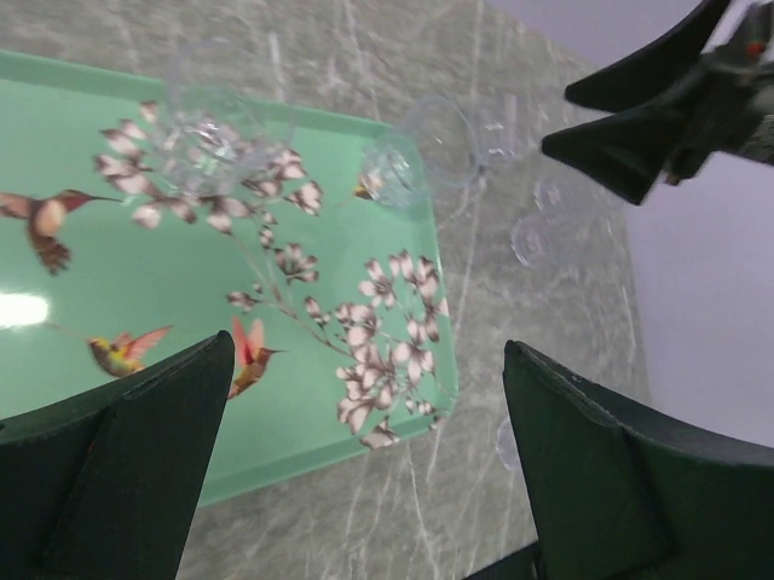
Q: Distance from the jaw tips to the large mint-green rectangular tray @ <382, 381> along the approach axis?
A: 14 centimetres
